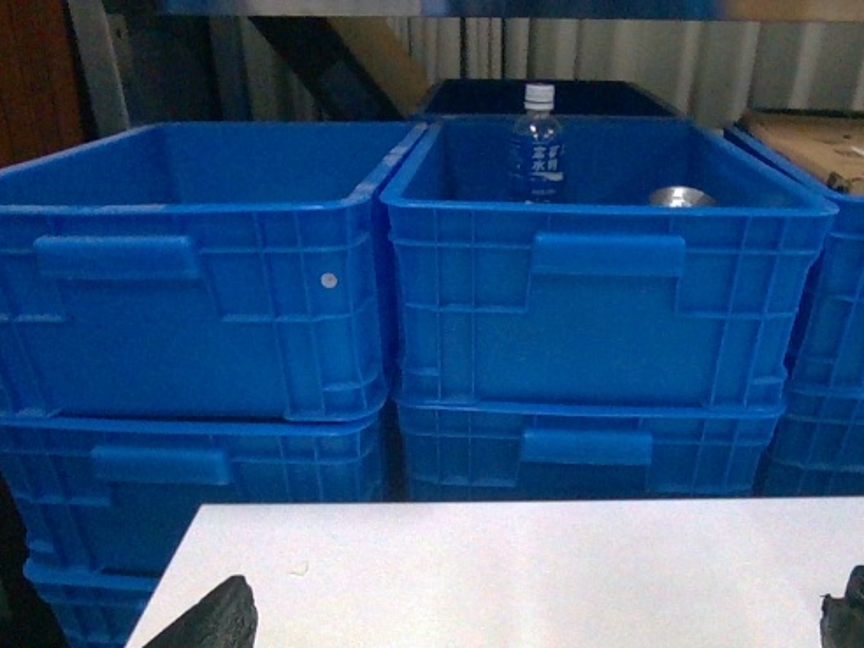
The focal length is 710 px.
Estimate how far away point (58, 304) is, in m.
0.485
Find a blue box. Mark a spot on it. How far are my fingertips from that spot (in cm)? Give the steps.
Where the fingertips would meet: at (549, 584), depth ~ 10.0 cm
Blue box: at (111, 490), depth ~ 55.7 cm
Ahead = object depth - fingertip depth = 55.7 - 10.0 = 45.7 cm
Right of the fingertips ~ -30.5 cm
Down from the fingertips ~ 3.0 cm
Total distance = sqrt(ahead**2 + right**2 + down**2) = sqrt(45.7**2 + (-30.5)**2 + 3.0**2) = 55.0 cm
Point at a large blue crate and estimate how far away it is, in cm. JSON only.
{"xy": [194, 271], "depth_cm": 46.2}
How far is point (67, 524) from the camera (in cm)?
58.1
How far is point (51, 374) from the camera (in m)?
0.517
